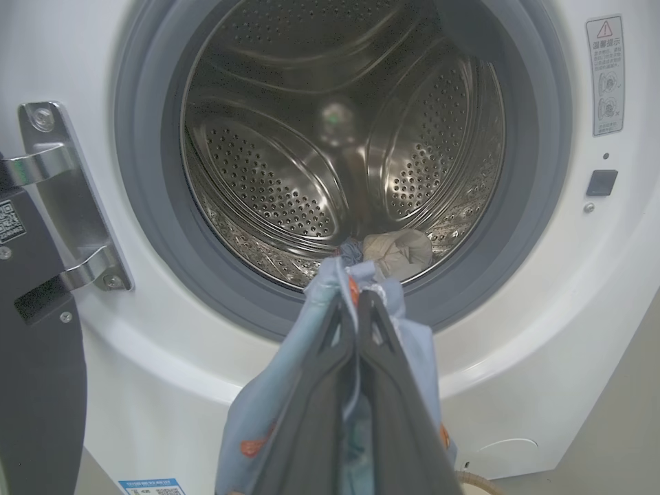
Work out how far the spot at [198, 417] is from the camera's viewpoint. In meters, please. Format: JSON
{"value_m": 0.341}
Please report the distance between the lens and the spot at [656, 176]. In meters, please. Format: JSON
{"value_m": 0.241}
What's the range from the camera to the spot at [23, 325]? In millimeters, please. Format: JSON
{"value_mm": 210}
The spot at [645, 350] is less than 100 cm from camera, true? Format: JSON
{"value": true}
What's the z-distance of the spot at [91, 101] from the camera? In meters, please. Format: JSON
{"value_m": 0.222}
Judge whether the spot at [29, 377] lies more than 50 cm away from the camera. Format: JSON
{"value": false}
